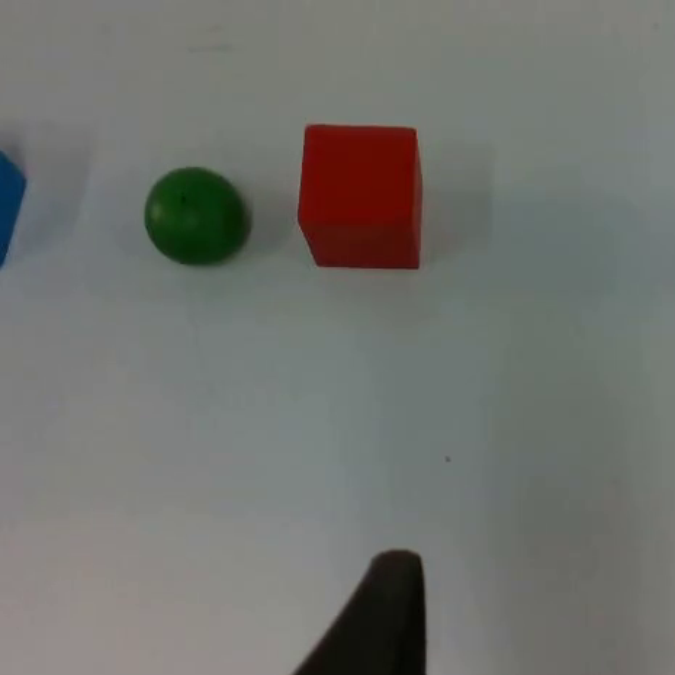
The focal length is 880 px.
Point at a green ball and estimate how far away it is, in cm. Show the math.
Pixel: (195, 211)
Opposite edges: (145, 215), (247, 215)
Size in the image = 247 - 145 = 102 px
True size ~ 4.4 cm
Distance = focal length * true size / size in the image = 880 * 4.4 / 102 = 38.0 cm
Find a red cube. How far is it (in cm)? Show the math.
Pixel: (359, 217)
Opposite edges: (358, 267), (362, 127)
Size in the image = sqrt((362 - 358)**2 + (267 - 127)**2) = 140 px
True size ~ 6.3 cm
Distance = focal length * true size / size in the image = 880 * 6.3 / 140 = 39.6 cm
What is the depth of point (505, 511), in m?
0.380
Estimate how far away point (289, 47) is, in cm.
46.0
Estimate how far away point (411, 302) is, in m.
0.412
